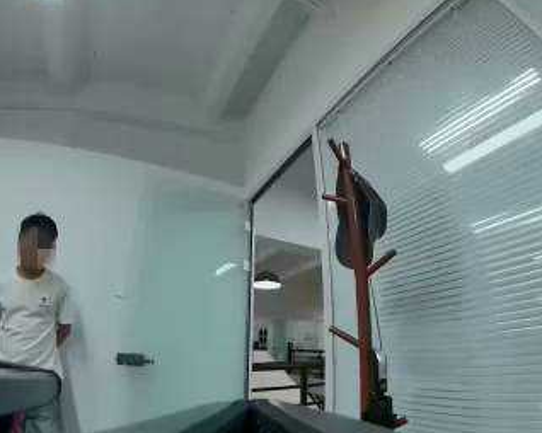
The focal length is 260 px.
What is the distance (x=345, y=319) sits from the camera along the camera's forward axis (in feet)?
3.190

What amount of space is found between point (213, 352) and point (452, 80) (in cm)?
193.2

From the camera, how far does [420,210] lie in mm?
835

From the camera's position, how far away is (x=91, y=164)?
1715mm

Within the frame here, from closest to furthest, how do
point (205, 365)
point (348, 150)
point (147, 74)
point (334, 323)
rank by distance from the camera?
point (348, 150), point (334, 323), point (205, 365), point (147, 74)

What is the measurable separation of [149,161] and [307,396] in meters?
2.626

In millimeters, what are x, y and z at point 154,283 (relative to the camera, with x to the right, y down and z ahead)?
(-789, 433, 1584)

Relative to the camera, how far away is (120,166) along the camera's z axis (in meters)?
1.826

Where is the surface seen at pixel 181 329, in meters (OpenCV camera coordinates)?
(-0.603, 0.748, 1.543)

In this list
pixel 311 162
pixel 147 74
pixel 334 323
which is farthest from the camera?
pixel 147 74

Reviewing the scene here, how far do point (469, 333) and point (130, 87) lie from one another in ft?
9.804

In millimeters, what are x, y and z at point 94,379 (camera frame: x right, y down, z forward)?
(-1080, 946, 1141)

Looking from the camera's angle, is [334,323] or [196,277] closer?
[334,323]

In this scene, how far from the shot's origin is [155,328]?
1465mm

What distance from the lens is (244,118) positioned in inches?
111.01

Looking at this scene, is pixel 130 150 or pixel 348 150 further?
pixel 130 150

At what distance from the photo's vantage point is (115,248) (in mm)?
1552

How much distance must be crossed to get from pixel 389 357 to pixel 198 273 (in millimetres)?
1391

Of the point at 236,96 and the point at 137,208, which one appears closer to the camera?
the point at 137,208

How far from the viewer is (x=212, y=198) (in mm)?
2101

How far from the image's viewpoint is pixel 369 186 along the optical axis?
669mm

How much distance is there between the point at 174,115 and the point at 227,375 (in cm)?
235.3

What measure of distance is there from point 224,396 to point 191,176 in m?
1.763
